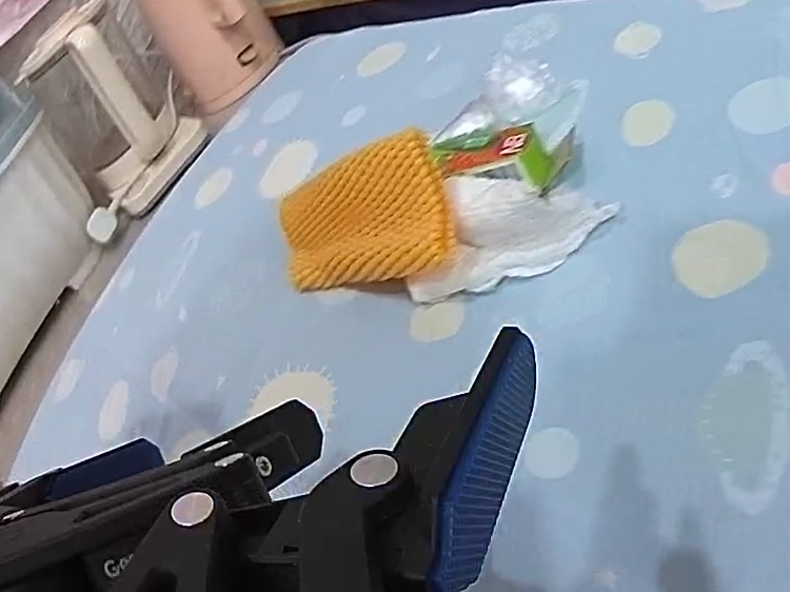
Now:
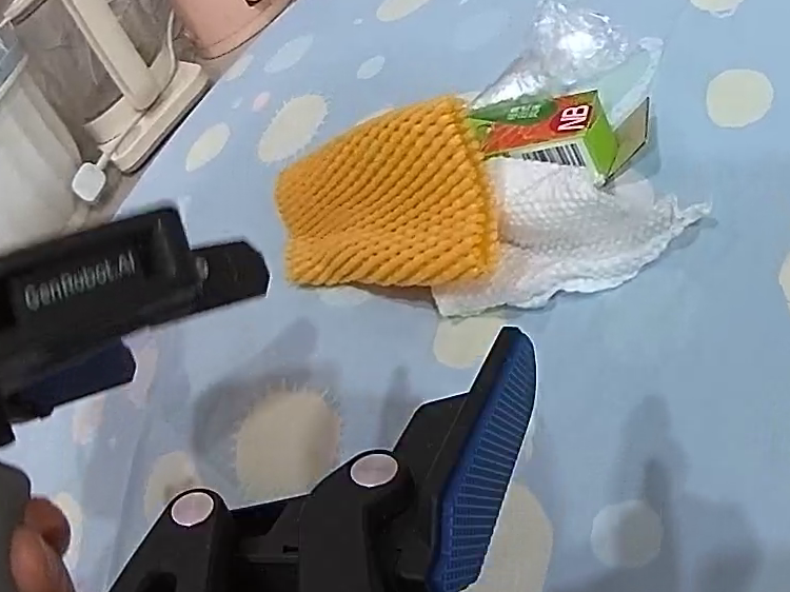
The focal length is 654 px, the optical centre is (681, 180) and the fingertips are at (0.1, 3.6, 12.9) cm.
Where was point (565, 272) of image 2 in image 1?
[507, 262]
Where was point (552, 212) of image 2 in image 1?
[495, 213]
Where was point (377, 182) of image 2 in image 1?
[360, 200]
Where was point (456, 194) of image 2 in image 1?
[421, 202]
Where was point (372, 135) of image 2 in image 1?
[356, 162]
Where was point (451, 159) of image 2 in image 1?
[416, 176]
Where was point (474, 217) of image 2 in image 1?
[435, 219]
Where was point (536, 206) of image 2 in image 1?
[483, 210]
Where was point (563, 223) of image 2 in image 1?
[503, 222]
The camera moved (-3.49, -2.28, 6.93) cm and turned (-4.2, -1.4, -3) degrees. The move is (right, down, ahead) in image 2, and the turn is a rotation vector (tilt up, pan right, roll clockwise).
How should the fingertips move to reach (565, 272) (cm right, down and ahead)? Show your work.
In image 1: (507, 262)
Lens distortion: small
Without the rotation = (507, 262) rotated by (4.2, 1.4, 3) degrees = (522, 205)
Disparity in y = 205 − 272 = -67 px
Pixels from centre = 205 − 180 = 25 px
Depth = (focal length × move down − pixels from centre × move ahead) ÷ disparity = (654 × (-2.28) − 25 × 6.93) ÷ (-67) = (-1491.12 − 173.25) ÷ (-67) = -1664.37 ÷ (-67) = 24.8 cm
Right of the camera ≈ -4.5 cm
Down from the camera ≈ 3.6 cm
Offset = (right, down, depth) − fingertips = (-4.5, 3.6, 24.8) − (0.1, 3.6, 12.9) = (-4.6, 0.0, 11.9) cm
Between the fingers? no
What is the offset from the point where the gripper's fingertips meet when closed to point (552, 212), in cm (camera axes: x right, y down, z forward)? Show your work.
In image 1: (495, 213)
Lens distortion: small
Without the rotation = (495, 213) rotated by (4.2, 1.4, 3) degrees = (512, 156)
Disparity in y = 156 − 212 = -56 px
Pixels from centre = 156 − 180 = -24 px
Depth = (focal length × move down − pixels from centre × move ahead) ÷ disparity = (654 × (-2.28) − (-24) × 6.93) ÷ (-56) = (-1491.12 − (-166.32)) ÷ (-56) = -1324.8 ÷ (-56) = 23.7 cm
Right of the camera = (x − centre x) × depth ÷ focal length = (552 − 681) × 23.7 ÷ 654 = -4.7 cm
Down from the camera = (y − centre y) × depth ÷ focal length = (212 − 180) × 23.7 ÷ 654 = 1.2 cm
Offset = (right, down, depth) − fingertips = (-4.7, 1.2, 23.7) − (0.1, 3.6, 12.9) = (-4.8, -2.4, 10.8) cm
Between the fingers? no
